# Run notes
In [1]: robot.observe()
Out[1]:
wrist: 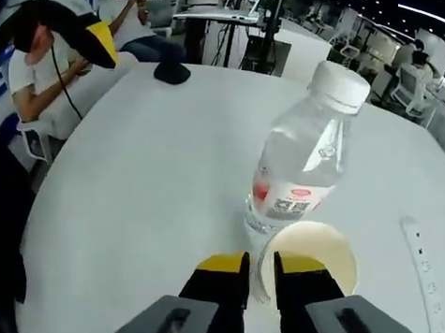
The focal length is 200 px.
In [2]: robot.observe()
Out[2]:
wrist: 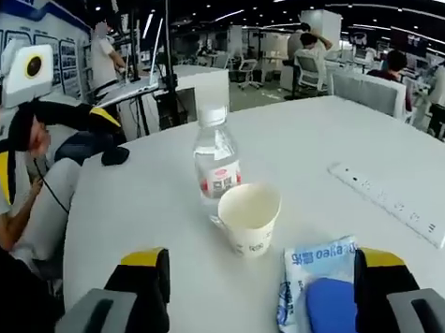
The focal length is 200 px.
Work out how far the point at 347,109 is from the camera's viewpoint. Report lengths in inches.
28.5 in
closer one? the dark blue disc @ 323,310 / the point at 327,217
the dark blue disc @ 323,310
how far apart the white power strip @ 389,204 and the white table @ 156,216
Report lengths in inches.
17.3 in
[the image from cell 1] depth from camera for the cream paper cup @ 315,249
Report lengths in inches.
4.8 in
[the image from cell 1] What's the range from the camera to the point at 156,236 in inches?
7.9 in
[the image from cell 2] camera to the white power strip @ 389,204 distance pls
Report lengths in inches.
10.8 in
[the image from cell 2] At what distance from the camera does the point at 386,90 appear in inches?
25.6 in
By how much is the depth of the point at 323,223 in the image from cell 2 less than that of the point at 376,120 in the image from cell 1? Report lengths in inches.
7.3 in
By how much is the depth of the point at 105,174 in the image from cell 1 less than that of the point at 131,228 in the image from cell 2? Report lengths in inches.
3.0 in
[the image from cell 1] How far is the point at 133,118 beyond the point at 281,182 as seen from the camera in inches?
7.9 in
